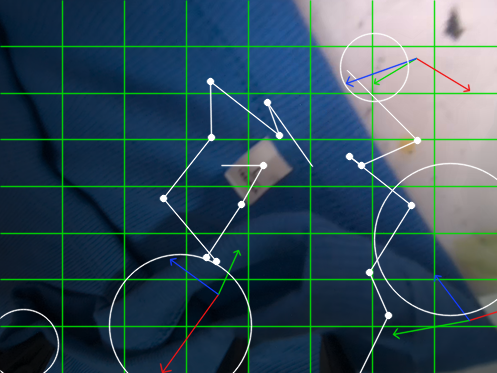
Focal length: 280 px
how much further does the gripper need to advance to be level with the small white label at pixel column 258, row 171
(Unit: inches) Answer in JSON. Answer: {"estimate_in": 0.5}
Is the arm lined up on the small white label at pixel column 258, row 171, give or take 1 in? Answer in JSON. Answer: {"estimate": false}
